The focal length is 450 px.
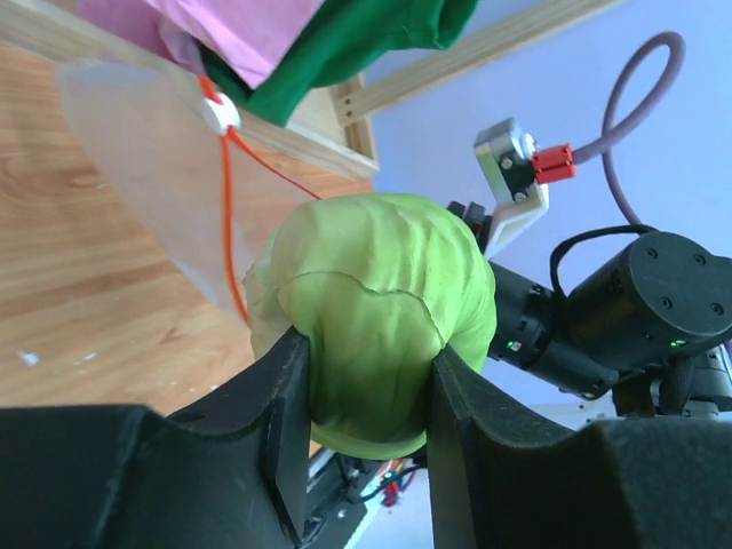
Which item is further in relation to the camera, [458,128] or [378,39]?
[458,128]

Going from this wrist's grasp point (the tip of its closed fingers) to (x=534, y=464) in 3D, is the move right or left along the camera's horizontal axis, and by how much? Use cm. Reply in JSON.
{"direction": "right", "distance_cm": 1.8}

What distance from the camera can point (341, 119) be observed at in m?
0.78

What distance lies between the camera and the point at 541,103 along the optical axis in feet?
2.39

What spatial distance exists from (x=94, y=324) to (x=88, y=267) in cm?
4.9

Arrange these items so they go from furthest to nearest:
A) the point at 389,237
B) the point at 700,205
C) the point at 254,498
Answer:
the point at 700,205, the point at 389,237, the point at 254,498

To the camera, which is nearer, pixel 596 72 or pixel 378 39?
pixel 378 39

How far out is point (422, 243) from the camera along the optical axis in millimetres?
126

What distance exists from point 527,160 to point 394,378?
159 mm

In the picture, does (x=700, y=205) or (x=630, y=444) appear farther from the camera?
(x=700, y=205)

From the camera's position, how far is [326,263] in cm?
12.0

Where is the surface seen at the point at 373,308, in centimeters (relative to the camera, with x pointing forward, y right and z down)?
(11.8, 0.0, 0.8)

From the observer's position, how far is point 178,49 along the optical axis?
1.389ft

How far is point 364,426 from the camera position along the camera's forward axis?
12.3 cm

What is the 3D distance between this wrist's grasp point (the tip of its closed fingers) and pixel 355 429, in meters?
0.04

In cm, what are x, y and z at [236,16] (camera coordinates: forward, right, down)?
(27.7, -8.6, -16.4)

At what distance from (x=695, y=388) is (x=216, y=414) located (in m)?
0.30

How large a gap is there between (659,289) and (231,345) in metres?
0.40

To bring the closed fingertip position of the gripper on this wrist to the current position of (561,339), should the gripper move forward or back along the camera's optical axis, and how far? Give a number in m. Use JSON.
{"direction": "forward", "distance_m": 0.121}

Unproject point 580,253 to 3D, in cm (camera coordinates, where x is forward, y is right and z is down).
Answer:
(74.2, 34.6, -4.2)

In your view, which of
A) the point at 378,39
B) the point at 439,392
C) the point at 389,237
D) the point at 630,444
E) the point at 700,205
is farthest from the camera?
the point at 700,205

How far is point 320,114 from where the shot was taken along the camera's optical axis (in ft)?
2.41

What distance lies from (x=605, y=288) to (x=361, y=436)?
163 mm

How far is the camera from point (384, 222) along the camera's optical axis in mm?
128

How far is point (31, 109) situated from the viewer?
1.185 ft

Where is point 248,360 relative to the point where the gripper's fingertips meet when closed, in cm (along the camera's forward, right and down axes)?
(35.1, -13.9, 7.4)

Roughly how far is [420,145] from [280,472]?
2.673 feet
